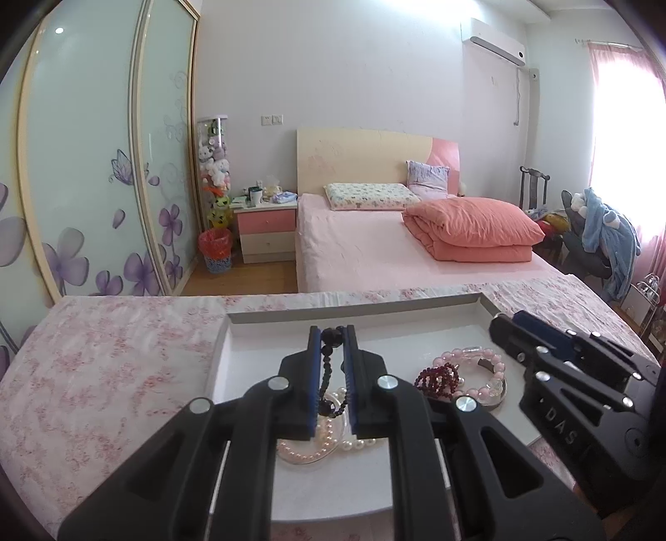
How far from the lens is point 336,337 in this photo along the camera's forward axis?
0.418ft

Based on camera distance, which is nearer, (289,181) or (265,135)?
(265,135)

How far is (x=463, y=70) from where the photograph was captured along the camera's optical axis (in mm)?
1674

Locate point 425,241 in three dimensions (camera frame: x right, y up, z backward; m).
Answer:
(0.487, 0.158, -1.269)

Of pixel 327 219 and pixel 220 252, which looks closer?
pixel 327 219

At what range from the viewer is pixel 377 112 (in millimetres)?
1860

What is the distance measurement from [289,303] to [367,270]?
743mm

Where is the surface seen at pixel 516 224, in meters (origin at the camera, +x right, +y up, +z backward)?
(0.958, 0.247, -1.057)

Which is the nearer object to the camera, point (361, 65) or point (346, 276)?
point (346, 276)

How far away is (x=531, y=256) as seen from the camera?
114.2 centimetres

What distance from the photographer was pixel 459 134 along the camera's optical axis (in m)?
2.020

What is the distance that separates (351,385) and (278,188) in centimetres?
207.2

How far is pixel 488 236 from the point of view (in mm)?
1042

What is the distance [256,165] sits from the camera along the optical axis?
1939 mm

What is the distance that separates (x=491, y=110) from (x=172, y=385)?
309.3 centimetres

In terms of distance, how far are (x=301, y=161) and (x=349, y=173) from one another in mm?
416

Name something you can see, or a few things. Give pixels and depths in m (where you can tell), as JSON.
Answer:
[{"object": "pink bead bracelet", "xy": [470, 366]}, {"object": "black bead bracelet", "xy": [330, 362]}, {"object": "sliding wardrobe", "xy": [104, 167]}, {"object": "pearl bracelet", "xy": [329, 441]}, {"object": "nightstand", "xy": [267, 229], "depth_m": 1.857}, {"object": "pink bed", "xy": [375, 250], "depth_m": 1.210}]

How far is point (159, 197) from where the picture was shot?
129.8 centimetres
